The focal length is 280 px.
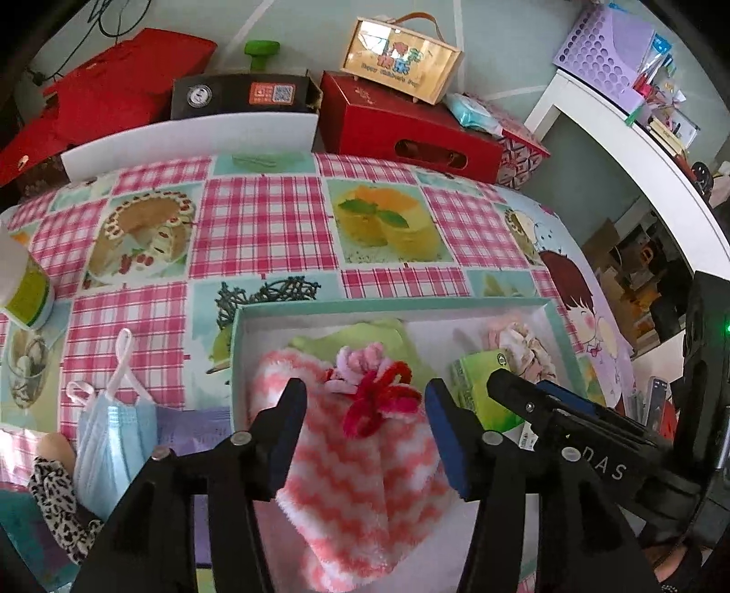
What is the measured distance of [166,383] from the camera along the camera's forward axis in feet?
0.482

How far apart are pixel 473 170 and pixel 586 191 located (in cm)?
95.5

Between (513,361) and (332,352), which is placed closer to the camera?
(332,352)

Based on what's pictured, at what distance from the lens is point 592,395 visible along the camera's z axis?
0.787 ft

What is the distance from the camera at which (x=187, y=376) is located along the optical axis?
15.4 centimetres

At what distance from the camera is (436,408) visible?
0.322 feet

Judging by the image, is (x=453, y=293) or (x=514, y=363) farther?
(x=453, y=293)

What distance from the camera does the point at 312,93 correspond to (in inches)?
11.14

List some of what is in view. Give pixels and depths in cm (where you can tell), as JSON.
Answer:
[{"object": "white shelf", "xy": [648, 151]}, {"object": "shallow teal-rimmed box", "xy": [388, 307], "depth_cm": 19.5}, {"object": "small bottle", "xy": [23, 288]}, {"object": "blue face mask", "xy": [114, 438]}, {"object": "green tissue pack", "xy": [484, 388]}, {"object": "pink-and-white fuzzy cloth", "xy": [361, 479], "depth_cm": 12.1}]

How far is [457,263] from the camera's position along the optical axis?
26.8 cm

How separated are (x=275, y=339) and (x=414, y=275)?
0.438 feet

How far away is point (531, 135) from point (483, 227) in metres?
0.492

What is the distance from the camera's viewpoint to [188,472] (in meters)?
0.060

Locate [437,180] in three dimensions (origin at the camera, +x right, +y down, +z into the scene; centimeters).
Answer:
(9.9, -18.0, 33.8)

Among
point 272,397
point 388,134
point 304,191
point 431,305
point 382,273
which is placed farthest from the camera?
point 388,134

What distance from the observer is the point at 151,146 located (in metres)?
0.236

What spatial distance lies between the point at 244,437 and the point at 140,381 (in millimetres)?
130

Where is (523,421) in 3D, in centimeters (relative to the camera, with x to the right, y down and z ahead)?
(12.1, 8.1, 17.7)
